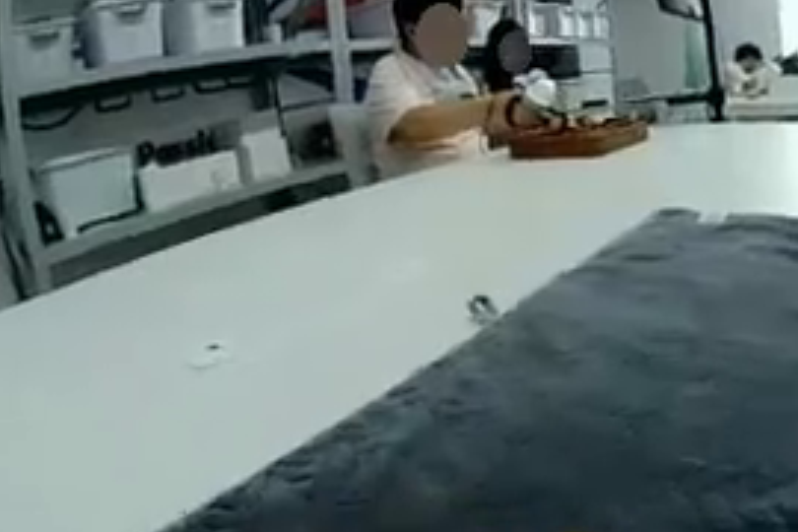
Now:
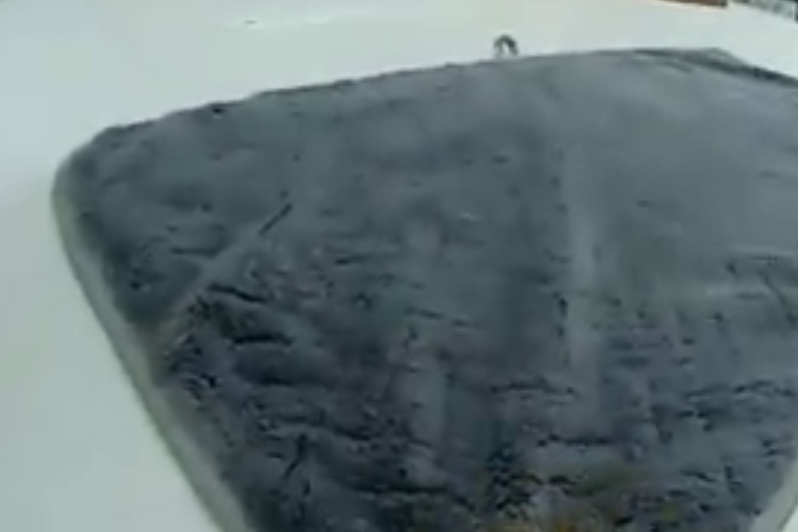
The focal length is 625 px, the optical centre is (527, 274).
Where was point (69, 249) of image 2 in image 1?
out of view
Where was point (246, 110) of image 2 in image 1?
[263, 495]
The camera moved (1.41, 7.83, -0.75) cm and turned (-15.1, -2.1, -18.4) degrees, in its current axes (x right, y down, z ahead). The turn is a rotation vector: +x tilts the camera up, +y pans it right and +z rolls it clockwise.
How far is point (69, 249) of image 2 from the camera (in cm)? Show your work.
Match in image 1: out of view, so can't triangulate
Depth by eye: about 18.2 cm
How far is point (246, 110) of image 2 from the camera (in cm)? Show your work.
Match in image 1: (263, 495)
Lens distortion: too large to triangulate
Depth by eye: about 30.4 cm
